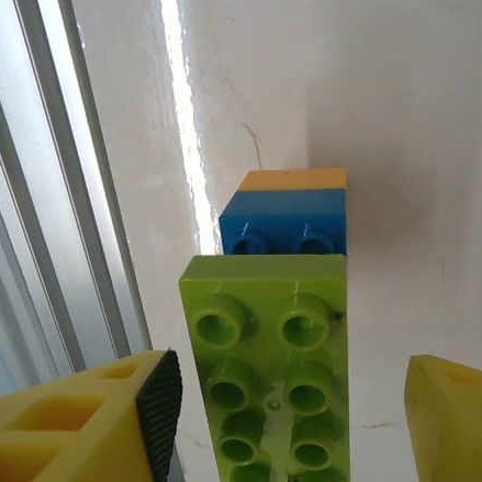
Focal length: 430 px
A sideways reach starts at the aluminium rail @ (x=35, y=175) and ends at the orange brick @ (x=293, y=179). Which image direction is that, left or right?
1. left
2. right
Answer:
2. right
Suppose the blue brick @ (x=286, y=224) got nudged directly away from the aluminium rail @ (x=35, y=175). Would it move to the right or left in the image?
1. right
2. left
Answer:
1. right
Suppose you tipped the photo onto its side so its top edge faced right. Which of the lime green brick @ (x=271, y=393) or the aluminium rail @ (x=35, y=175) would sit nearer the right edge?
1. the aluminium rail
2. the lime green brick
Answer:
1. the aluminium rail
